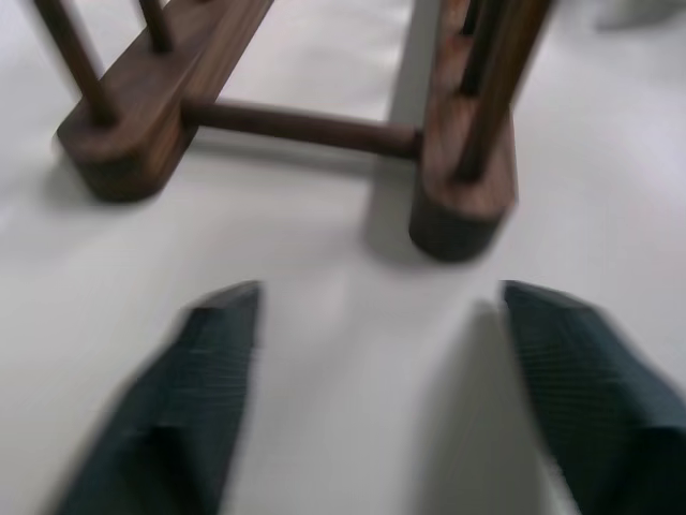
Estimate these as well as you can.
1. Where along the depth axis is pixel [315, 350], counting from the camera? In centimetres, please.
9.1
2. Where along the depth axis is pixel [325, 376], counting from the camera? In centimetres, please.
8.7
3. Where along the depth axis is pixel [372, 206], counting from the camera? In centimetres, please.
11.5
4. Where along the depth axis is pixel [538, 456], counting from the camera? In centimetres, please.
8.0
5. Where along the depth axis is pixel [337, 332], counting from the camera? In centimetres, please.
9.3
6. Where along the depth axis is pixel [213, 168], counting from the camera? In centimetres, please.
12.2
